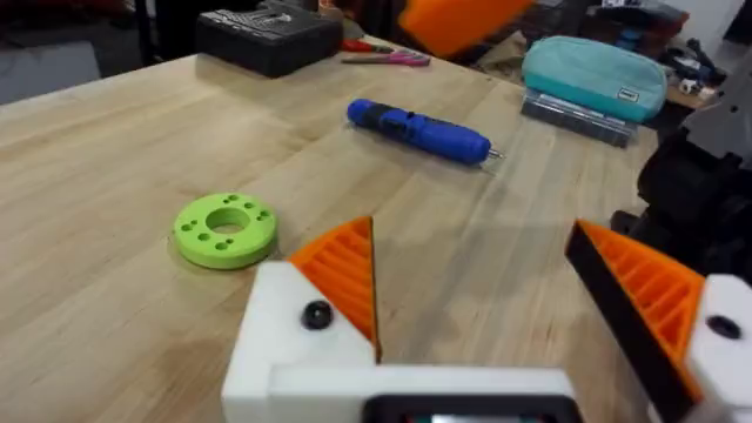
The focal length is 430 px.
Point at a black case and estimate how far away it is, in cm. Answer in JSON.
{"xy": [269, 34], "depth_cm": 69.0}
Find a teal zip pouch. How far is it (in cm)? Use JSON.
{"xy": [597, 72], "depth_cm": 75.6}
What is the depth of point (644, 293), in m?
0.145
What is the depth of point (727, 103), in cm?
34.1
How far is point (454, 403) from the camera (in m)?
0.104
